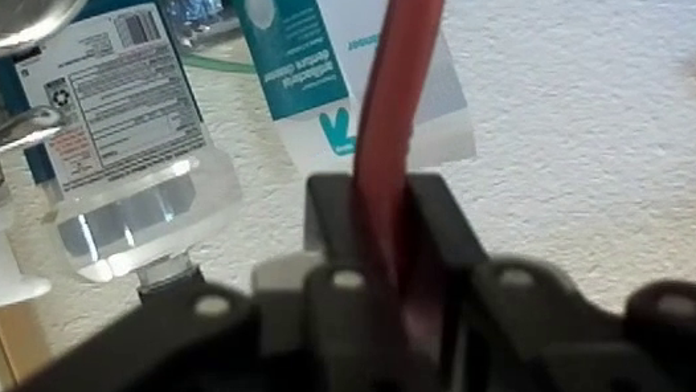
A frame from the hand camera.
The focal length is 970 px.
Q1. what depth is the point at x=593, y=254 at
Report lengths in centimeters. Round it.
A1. 94 cm

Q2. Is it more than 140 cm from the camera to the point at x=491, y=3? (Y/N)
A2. N

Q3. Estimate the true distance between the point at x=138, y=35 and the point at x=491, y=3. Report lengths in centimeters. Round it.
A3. 42 cm

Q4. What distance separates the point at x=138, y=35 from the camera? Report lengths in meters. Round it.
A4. 0.58 m

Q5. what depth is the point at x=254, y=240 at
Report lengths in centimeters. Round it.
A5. 89 cm

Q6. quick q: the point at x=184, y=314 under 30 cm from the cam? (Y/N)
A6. Y

